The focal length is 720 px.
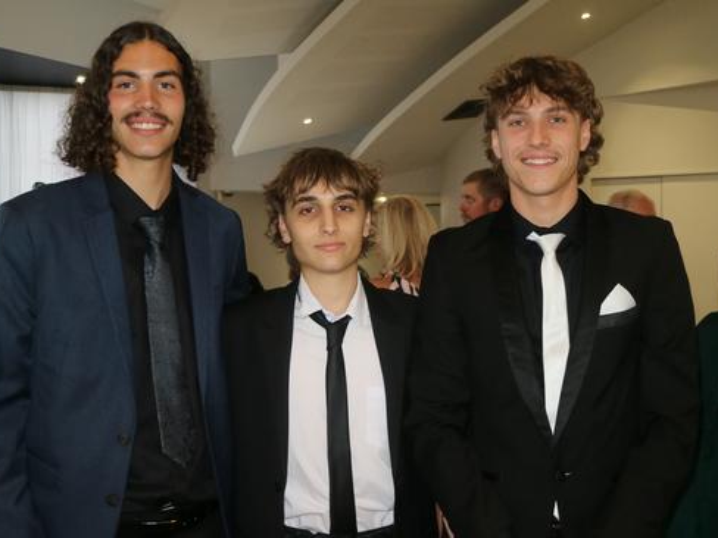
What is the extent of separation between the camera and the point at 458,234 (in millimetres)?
1723

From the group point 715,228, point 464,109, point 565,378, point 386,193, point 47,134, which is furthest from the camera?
point 386,193

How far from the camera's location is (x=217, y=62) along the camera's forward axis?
1157cm

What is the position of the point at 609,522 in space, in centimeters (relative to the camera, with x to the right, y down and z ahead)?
(52, 53, 149)

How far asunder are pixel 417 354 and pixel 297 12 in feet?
22.2

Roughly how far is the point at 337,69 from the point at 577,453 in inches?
315

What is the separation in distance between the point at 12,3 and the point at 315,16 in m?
3.19

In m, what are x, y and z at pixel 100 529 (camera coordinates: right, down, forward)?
(-0.57, 0.58, 1.60)

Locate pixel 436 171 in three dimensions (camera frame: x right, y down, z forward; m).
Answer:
(1.43, -1.81, 13.26)

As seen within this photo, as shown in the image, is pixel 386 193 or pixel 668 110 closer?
pixel 668 110

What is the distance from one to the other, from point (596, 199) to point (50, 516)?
26.4ft

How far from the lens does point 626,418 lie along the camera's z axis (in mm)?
1562

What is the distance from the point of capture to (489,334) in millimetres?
1590

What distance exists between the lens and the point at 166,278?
1751 mm

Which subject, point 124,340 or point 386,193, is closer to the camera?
point 124,340

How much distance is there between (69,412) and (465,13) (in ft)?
25.4

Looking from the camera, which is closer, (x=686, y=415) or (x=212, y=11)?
(x=686, y=415)

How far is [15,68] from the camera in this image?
815cm

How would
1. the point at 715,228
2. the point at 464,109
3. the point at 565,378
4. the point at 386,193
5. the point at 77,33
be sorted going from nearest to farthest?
the point at 565,378, the point at 77,33, the point at 715,228, the point at 464,109, the point at 386,193

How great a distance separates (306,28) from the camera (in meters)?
8.36

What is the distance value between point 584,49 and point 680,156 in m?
1.82

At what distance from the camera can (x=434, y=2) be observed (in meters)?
7.67

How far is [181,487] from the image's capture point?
66.3 inches
